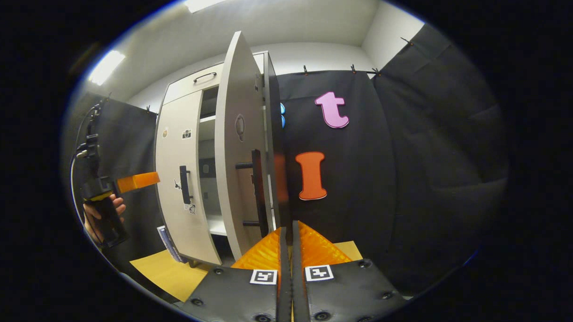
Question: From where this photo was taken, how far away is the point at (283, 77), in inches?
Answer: 38.2 in

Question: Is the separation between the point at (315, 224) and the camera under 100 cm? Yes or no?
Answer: yes

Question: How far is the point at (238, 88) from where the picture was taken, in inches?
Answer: 9.3 in

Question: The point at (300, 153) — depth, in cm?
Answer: 89.0 cm

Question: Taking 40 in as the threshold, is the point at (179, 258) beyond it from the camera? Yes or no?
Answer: no

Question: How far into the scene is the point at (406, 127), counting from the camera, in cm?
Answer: 64.1 cm

